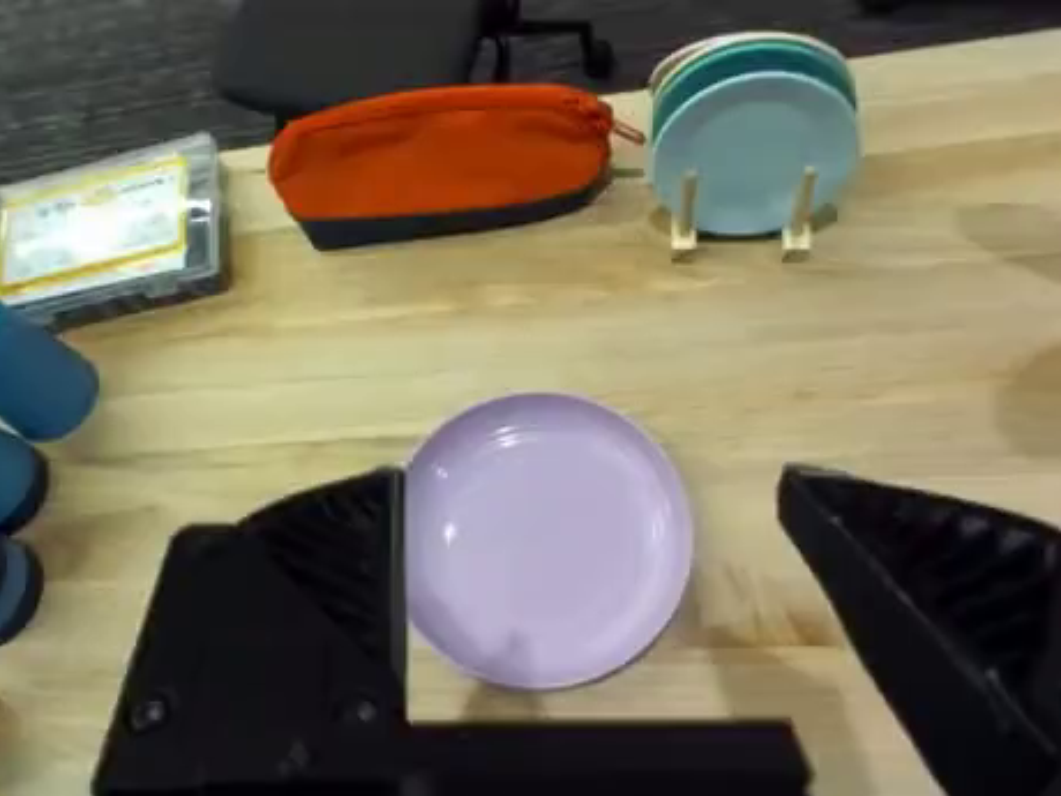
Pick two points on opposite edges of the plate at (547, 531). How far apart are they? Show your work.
Actual span ≈ 17.4 cm
Edge pixels: (548, 395), (548, 688)
Apparent span = 688 - 395 = 293 px
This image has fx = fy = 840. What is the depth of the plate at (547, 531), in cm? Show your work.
Depth = focal length * actual span / apparent span = 840 * 17.4 / 293 = 49.9 cm
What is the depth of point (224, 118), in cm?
210.4
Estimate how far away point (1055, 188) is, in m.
0.525
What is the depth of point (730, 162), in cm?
50.7
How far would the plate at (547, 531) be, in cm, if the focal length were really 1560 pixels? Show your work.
Depth = focal length * actual span / apparent span = 1560 * 17.4 / 293 = 92.6 cm
